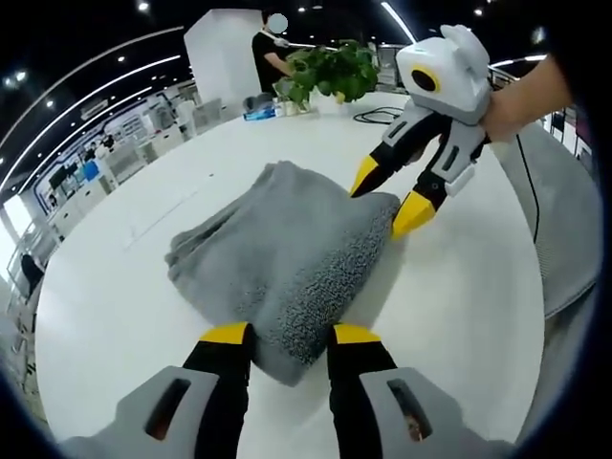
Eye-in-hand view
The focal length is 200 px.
**Question:** How do the spot at <154, 211> and the spot at <352, 287> compare, which is closer to the camera? Format: JSON
**Answer:** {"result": "spot at <352, 287>"}

**Question:** How much depth separates the spot at <163, 348> from the spot at <201, 122>? Answer in mm. Format: JSON
**Answer:** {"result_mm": 2020}

**Question:** Between the spot at <185, 279> and the spot at <457, 252>, how far is it? Answer in mm. Format: JSON
**Answer:** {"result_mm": 265}

